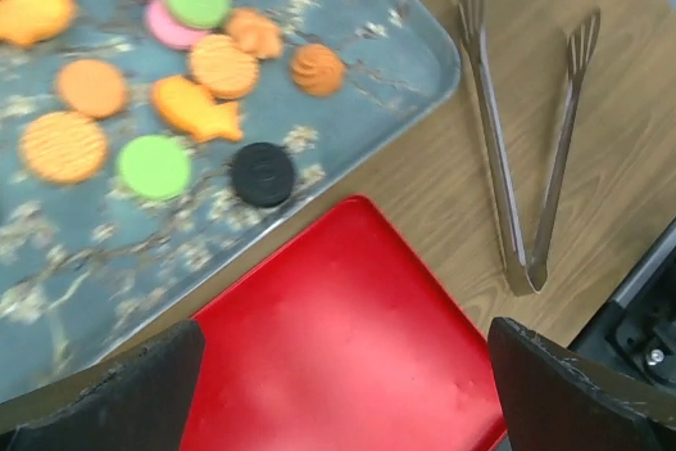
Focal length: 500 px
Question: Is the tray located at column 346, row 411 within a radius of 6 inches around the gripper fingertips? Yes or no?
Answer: No.

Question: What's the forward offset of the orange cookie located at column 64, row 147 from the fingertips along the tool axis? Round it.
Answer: I'd say 18 centimetres.

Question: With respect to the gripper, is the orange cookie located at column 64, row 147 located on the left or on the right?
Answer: The answer is left.

